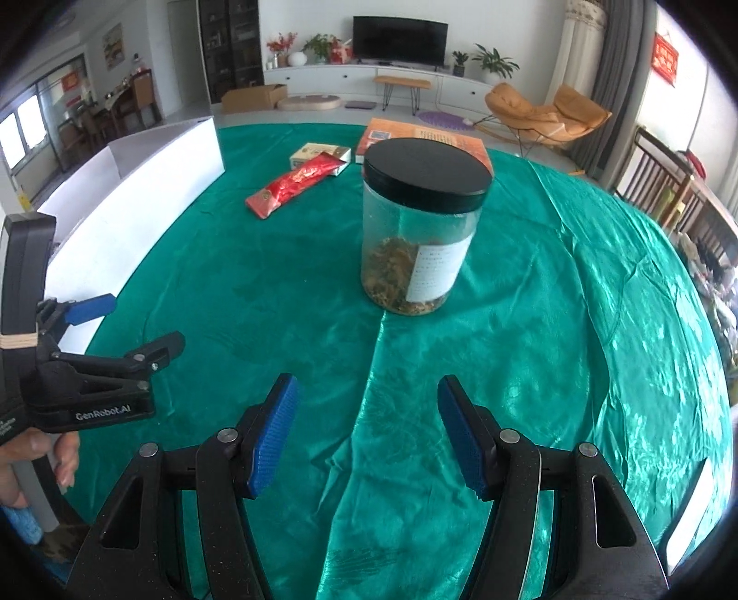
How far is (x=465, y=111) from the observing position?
207.4 centimetres

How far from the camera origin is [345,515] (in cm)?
14.0

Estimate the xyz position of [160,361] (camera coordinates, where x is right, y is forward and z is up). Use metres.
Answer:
(-0.144, 0.161, -0.039)

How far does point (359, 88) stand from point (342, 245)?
2.71 m

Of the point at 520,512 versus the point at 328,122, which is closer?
the point at 520,512

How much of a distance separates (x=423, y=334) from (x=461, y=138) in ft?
1.26

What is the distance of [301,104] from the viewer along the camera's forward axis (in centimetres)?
206.6

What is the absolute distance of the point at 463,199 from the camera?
0.442 ft

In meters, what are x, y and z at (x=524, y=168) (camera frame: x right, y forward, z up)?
(0.293, 0.420, 0.251)

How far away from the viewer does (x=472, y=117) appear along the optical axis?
207.9 cm

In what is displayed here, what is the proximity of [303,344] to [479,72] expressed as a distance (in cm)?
290.6

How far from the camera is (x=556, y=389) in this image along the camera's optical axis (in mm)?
188

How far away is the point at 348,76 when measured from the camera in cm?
204.1

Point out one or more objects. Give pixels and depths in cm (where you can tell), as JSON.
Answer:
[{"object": "white box", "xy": [152, 171], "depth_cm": 24.6}, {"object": "orange book", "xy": [429, 134]}, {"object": "clear jar", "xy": [422, 231]}, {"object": "green tablecloth", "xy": [277, 277], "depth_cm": 25.0}, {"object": "red soft packet", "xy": [295, 185], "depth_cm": 31.1}, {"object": "small cream box", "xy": [307, 152], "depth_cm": 35.4}]

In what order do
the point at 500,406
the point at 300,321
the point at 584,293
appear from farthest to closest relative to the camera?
the point at 584,293 → the point at 300,321 → the point at 500,406

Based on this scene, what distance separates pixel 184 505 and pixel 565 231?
0.50 meters

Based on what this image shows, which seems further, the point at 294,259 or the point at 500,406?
the point at 294,259

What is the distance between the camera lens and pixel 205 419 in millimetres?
170
